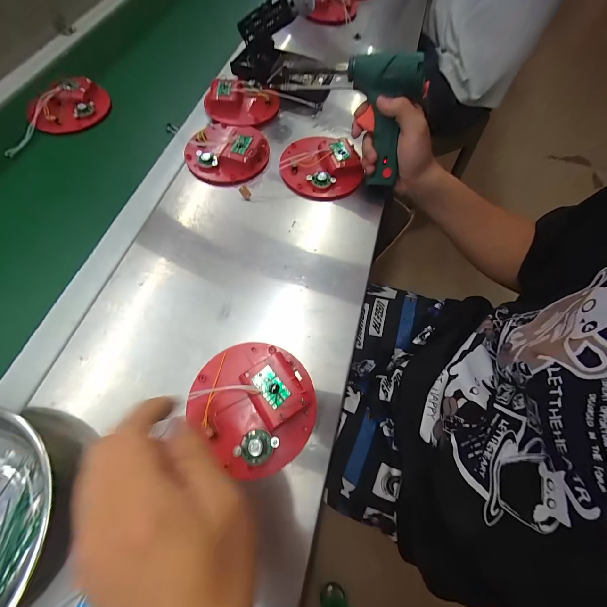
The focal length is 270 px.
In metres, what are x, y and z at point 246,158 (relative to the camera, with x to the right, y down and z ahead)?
(-0.079, -0.202, 0.382)

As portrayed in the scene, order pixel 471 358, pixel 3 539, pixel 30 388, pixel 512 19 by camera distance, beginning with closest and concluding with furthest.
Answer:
pixel 3 539, pixel 30 388, pixel 471 358, pixel 512 19

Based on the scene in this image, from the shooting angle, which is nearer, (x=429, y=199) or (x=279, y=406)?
(x=279, y=406)

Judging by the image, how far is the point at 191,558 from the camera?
0.410ft

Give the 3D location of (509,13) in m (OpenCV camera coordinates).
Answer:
(0.476, -0.671, 0.636)

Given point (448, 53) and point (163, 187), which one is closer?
point (163, 187)

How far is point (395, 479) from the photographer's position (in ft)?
1.118

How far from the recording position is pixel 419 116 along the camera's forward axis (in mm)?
329

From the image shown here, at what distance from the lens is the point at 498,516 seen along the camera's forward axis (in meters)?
0.252

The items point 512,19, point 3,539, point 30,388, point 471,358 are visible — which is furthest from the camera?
point 512,19

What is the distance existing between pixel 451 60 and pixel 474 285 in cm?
71.9

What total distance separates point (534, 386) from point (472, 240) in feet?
0.714

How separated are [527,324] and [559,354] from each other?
0.091 meters

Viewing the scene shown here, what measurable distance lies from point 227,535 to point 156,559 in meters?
0.032

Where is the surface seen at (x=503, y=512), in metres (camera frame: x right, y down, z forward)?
(0.183, 0.192, 0.251)

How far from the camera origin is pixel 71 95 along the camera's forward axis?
1.478 feet

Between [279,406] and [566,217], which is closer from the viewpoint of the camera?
[279,406]

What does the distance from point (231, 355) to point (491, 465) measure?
0.293 m

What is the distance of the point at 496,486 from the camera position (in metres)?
0.271

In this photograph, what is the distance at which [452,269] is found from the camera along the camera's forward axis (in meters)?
1.034

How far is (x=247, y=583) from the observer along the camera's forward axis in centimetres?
13.6

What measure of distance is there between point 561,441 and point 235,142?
1.605 feet

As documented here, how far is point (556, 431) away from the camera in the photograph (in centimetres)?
22.3
